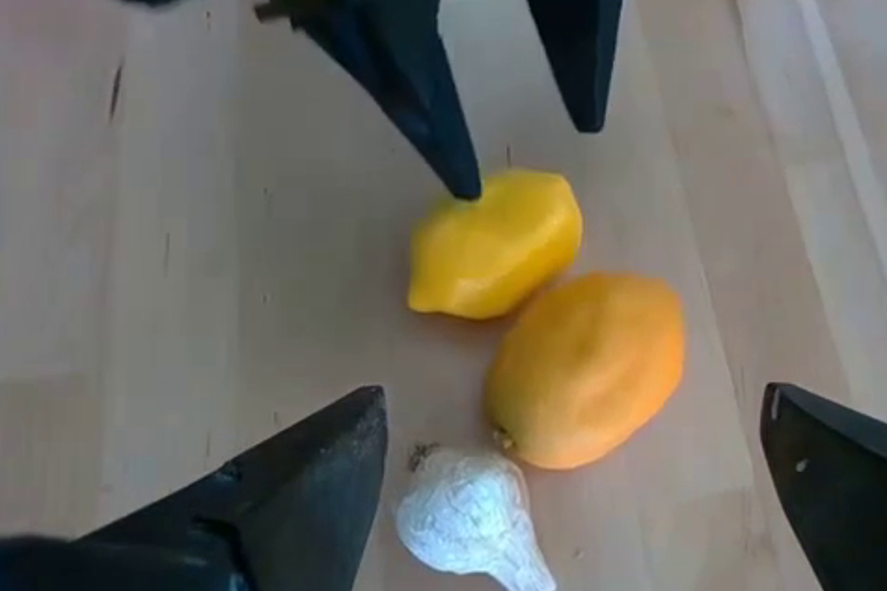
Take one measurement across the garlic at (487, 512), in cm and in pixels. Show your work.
Real size ≈ 3.7 cm
Endpoints: (458, 572), (513, 462)
Size in pixels = √((513 - 458)² + (572 - 462)²) = 123 px
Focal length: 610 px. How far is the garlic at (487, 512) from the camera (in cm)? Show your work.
Depth = focal length × real size / size in pixels = 610 × 3.7 / 123 = 18.3 cm
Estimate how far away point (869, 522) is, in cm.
7.8
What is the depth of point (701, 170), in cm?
26.7
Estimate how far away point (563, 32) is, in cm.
21.2
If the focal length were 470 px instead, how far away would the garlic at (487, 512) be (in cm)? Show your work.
Depth = focal length × real size / size in pixels = 470 × 3.7 / 123 = 14.1 cm
